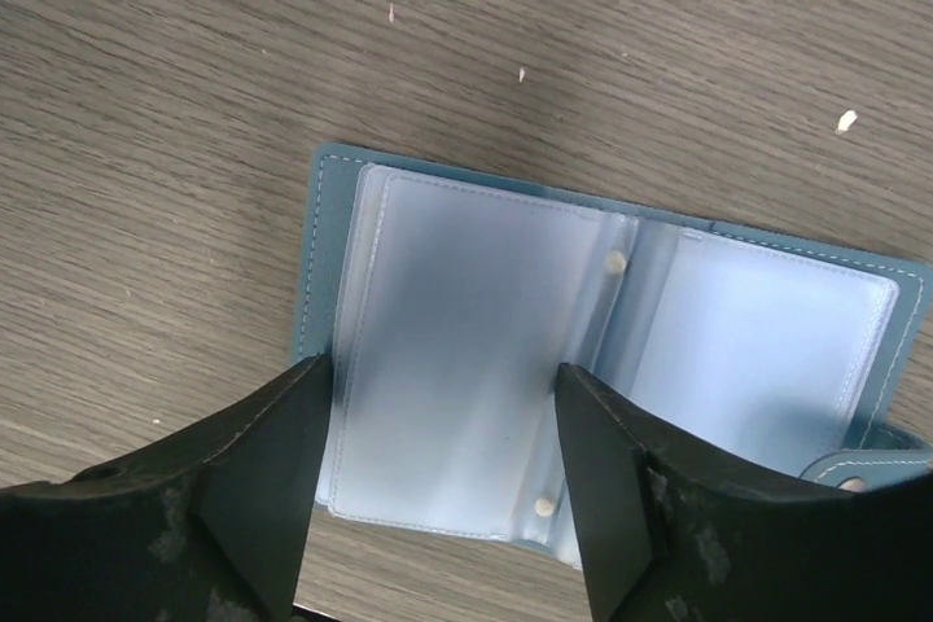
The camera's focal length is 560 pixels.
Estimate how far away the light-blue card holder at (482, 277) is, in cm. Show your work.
Real size ≈ 17.6 cm
Edge pixels: (294, 321), (930, 451)
Size in the image = √((930 − 294)² + (451 − 321)²) = 649 px
Distance from the camera = focal length × real size / size in the image = 560 × 17.6 / 649 = 15.2 cm
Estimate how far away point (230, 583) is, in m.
0.084
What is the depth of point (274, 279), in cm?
15.3
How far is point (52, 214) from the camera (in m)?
0.151
